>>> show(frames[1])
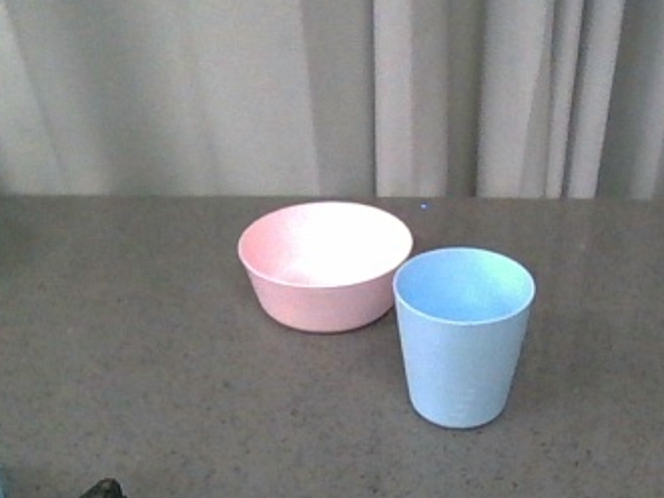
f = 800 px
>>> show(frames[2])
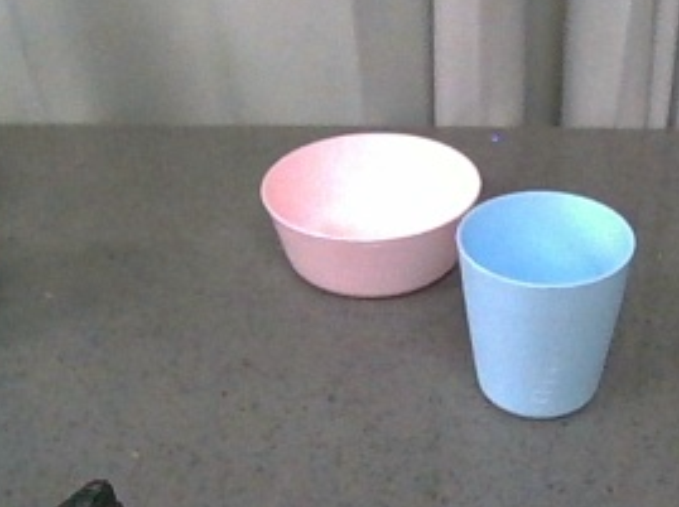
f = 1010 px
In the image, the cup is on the right.
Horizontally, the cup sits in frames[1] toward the right.
